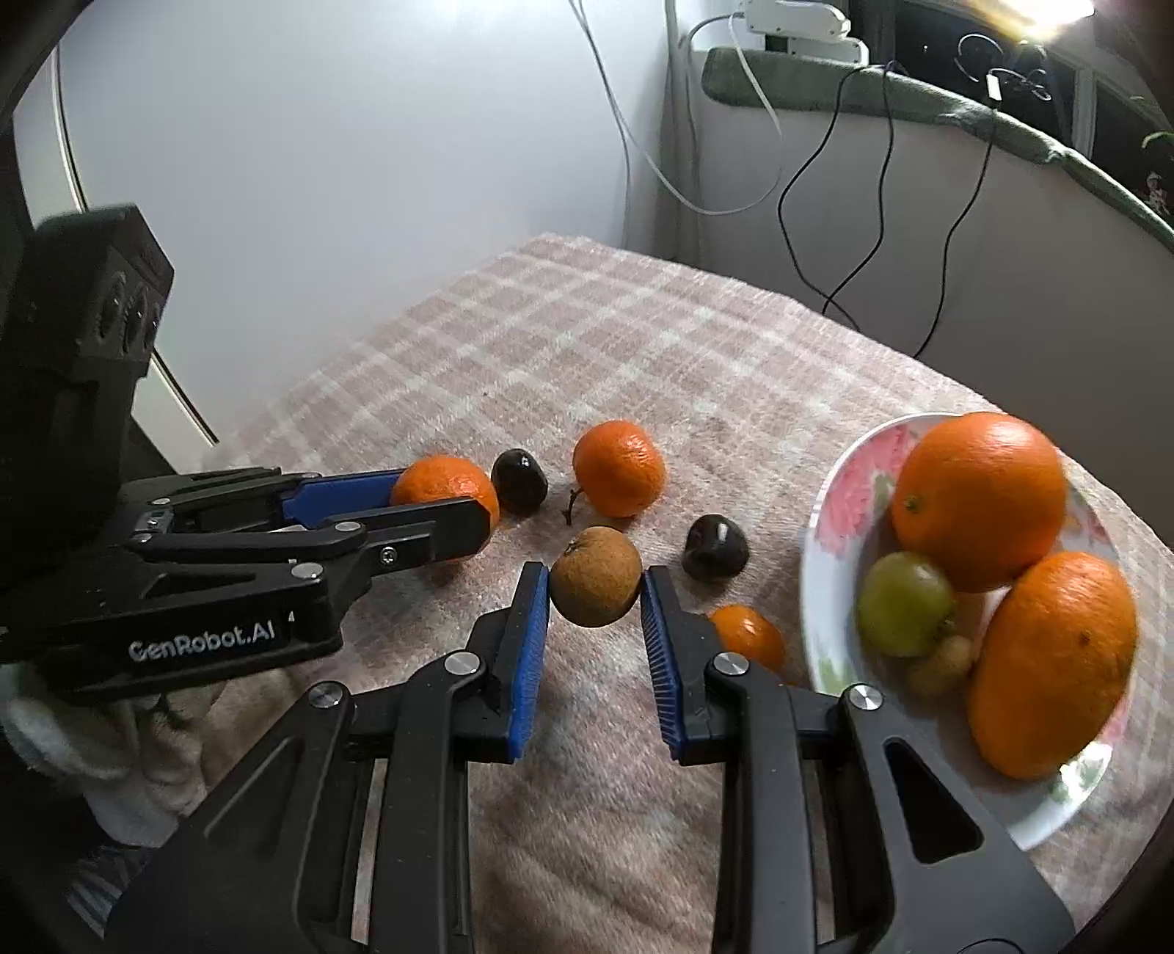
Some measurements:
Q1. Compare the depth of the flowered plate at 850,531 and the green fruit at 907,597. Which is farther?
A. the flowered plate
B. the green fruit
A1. A

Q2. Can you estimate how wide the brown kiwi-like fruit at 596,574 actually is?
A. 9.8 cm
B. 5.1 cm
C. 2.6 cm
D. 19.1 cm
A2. C

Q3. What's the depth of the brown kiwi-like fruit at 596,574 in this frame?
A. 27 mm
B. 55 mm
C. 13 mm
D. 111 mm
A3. D

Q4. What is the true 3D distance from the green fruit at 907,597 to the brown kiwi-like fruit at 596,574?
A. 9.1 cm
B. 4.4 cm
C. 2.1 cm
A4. A

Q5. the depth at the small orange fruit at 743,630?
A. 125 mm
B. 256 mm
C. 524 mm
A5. A

